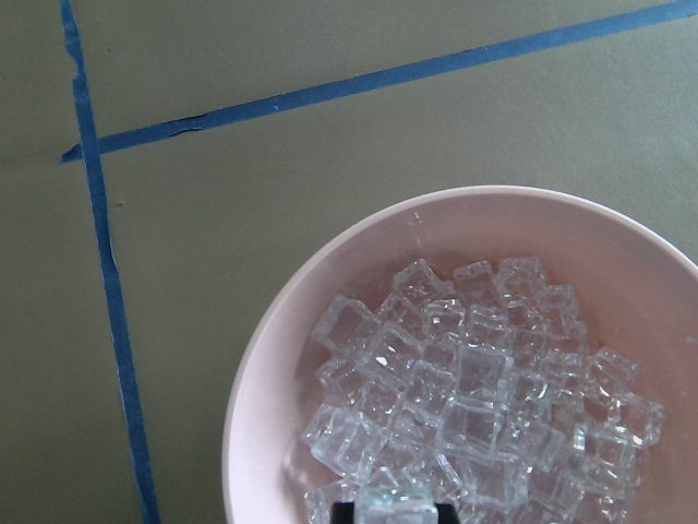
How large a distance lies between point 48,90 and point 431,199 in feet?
0.85

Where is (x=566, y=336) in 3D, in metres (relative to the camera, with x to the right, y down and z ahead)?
(0.105, 0.037, 0.244)

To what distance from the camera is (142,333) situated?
0.29 meters

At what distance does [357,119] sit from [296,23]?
7.1 centimetres

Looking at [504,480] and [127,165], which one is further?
[127,165]

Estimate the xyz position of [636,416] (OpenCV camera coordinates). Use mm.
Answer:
(133, 72, 234)

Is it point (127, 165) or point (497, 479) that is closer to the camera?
point (497, 479)

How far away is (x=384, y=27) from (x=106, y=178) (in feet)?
0.62

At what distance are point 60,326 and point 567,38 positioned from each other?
13.54 inches

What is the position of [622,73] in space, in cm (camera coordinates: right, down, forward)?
(15.9, -11.0, 29.5)

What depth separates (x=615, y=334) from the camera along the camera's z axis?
0.24 meters

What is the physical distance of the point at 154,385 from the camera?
290mm

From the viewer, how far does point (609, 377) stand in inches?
9.46

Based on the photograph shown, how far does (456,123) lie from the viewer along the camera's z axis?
11.67 inches

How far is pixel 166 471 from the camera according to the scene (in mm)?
285

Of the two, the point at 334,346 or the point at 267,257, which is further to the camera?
the point at 267,257

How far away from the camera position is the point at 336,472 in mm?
231

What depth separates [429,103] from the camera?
0.979ft

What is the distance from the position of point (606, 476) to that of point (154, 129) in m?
0.30

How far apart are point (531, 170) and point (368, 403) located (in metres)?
0.16

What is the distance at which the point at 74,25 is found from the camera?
1.027 ft
